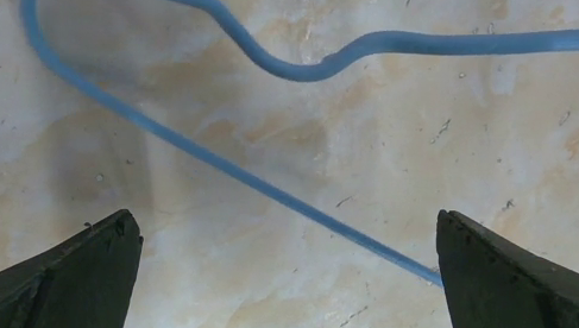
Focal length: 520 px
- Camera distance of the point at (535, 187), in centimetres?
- 22.1 centimetres.
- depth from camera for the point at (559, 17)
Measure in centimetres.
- 19.4 centimetres.
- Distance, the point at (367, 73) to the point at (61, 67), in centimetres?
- 9.5 centimetres.
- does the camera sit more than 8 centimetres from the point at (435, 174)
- Yes.
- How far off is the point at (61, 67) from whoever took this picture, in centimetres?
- 13.8 centimetres.
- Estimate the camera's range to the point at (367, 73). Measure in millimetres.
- 172 millimetres.
